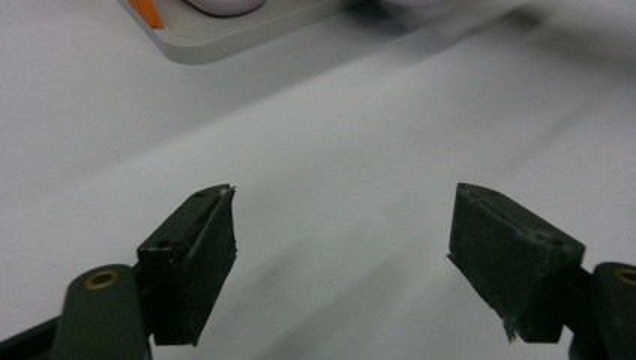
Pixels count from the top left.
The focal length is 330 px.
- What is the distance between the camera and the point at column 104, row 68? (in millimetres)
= 189
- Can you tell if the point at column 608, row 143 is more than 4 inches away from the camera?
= Yep.
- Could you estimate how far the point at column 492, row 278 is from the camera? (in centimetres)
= 7.7
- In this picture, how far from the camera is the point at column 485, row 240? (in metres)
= 0.079
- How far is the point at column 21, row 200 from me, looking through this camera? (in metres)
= 0.135
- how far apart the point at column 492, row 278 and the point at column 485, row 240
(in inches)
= 0.4
